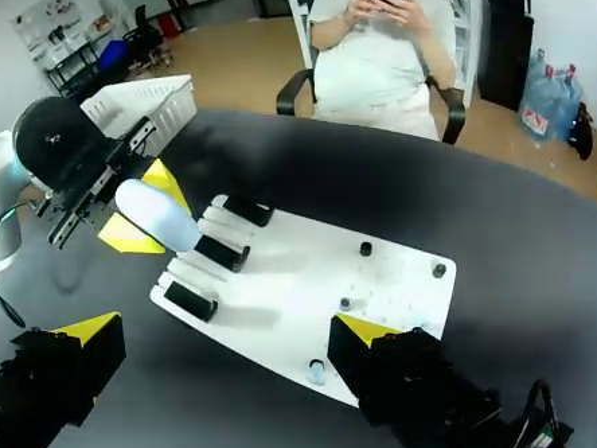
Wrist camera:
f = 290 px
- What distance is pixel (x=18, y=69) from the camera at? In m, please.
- 2.009 metres.
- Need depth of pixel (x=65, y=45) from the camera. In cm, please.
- 243.0 centimetres.
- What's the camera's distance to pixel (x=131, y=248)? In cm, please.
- 15.7 centimetres.
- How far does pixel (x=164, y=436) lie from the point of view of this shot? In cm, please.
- 19.8 centimetres.
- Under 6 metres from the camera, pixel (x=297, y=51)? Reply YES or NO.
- YES.
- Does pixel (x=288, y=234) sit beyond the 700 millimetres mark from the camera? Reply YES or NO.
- NO.
